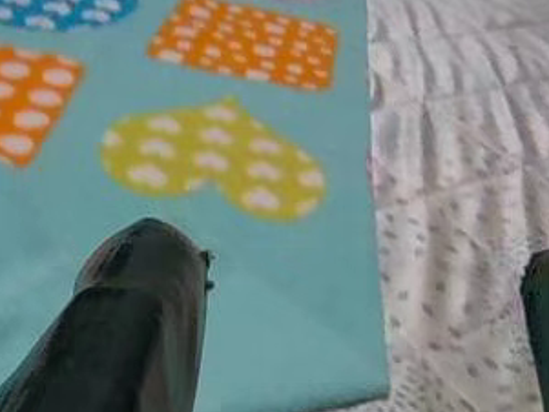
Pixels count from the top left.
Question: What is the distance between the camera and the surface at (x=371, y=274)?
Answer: 0.380 m

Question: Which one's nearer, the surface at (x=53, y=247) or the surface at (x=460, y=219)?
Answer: The surface at (x=53, y=247)

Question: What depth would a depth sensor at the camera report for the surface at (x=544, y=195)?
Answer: 0.490 m

